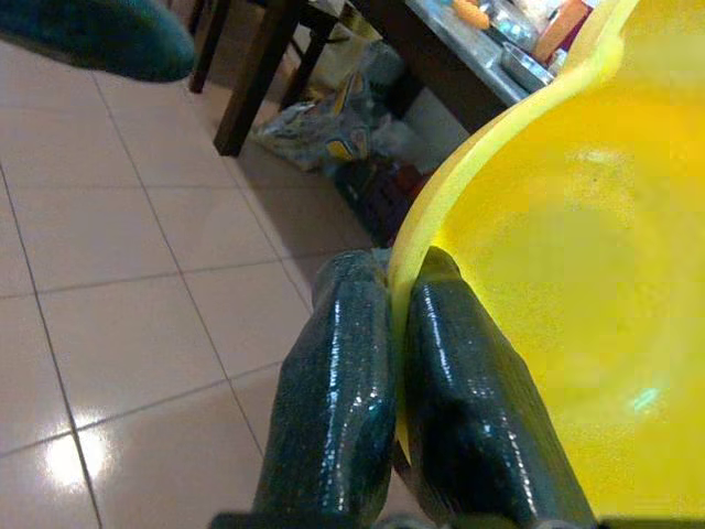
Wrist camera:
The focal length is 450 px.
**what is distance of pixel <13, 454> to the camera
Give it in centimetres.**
69.0

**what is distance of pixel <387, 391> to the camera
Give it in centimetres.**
5.9

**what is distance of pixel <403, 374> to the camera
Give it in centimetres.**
7.2

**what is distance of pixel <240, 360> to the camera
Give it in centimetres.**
97.6

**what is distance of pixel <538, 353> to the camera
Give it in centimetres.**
13.9

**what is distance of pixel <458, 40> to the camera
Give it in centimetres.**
73.0

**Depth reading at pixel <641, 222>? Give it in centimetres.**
14.0

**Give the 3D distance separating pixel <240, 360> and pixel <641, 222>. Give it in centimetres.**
93.2

